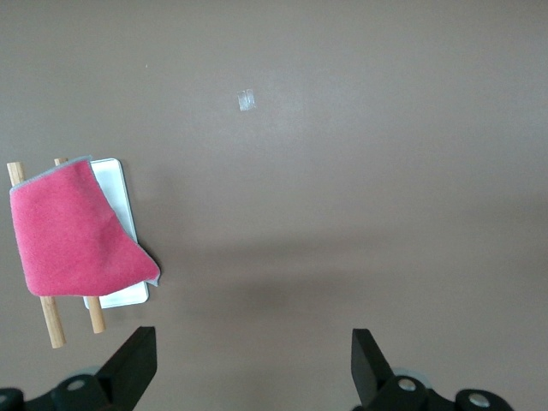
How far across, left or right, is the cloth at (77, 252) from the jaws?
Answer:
Left by 255 millimetres.
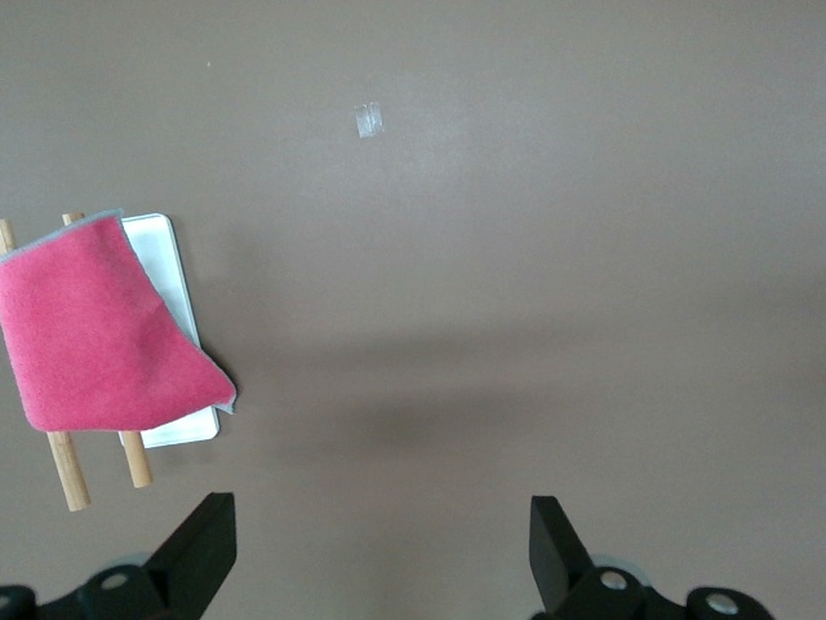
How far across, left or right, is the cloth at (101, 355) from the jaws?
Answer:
Left by 256 millimetres.
